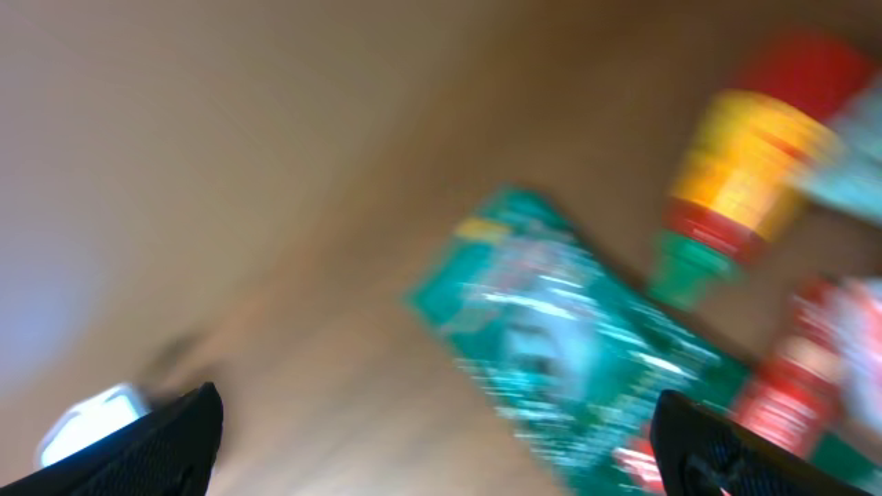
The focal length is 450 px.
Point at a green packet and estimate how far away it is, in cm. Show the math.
Position in the image: (571, 350)
Edge pixels: (508, 418), (621, 282)
Size in pixels = √((621 - 508)² + (418 - 282)²) = 177 px
Actual size ≈ 12.7 cm
Depth = focal length · actual size / size in pixels = 450 · 12.7 / 177 = 32.3 cm
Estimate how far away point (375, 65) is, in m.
0.45
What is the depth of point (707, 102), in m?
0.34
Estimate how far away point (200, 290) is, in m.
0.50
